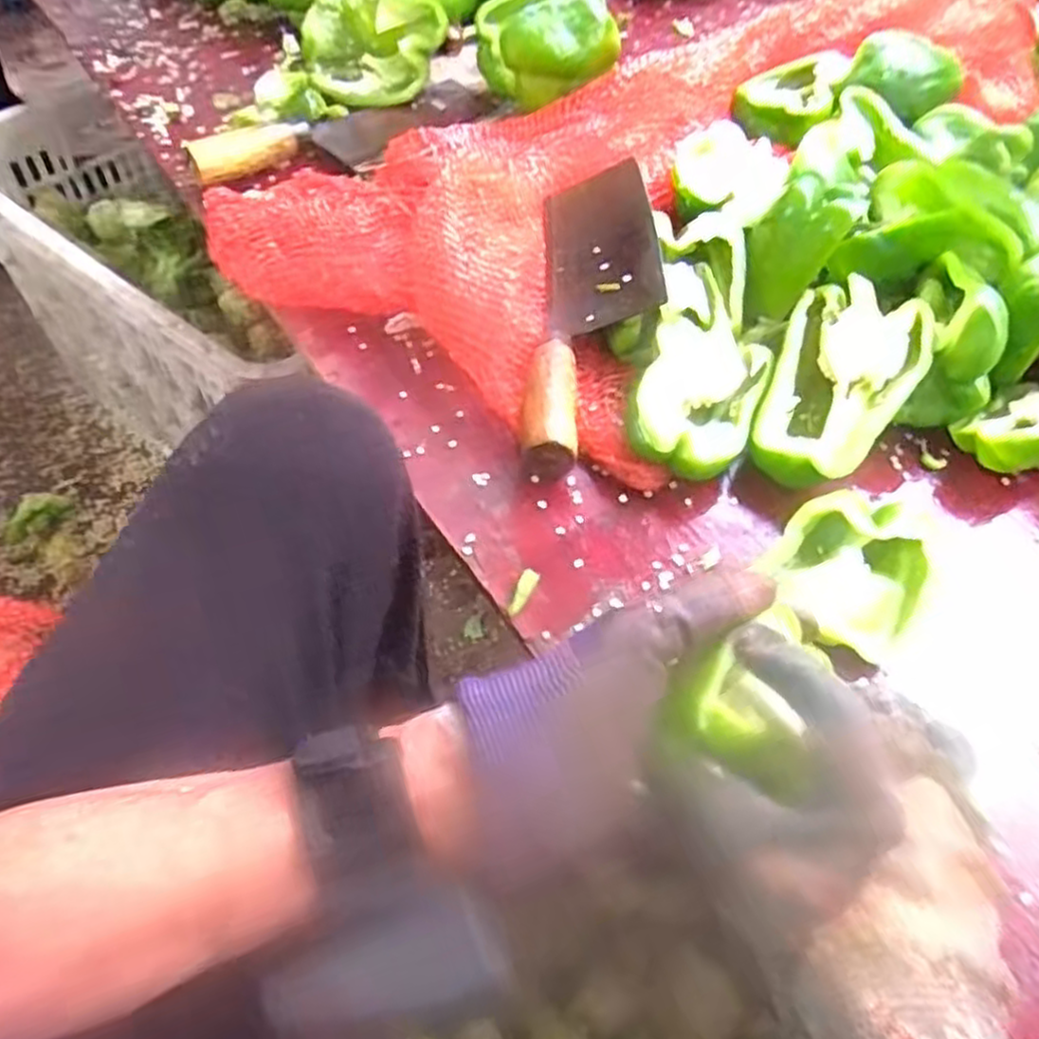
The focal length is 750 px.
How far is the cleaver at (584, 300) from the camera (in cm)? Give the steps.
Edge pixels: (605, 169), (570, 467)
Physical span ~ 19.5 cm
Span in the image = sqrt((605 - 570)**2 + (467 - 169)**2) = 300 px
Depth = focal length * physical span / span in the image = 750 * 19.5 / 300 = 48.8 cm
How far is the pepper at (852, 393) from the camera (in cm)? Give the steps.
Edge pixels: (866, 278), (784, 487)
Physical span ~ 13.1 cm
Span in the image = sqrt((866 - 784)**2 + (487 - 278)**2) = 225 px
Depth = focal length * physical span / span in the image = 750 * 13.1 / 225 = 43.7 cm
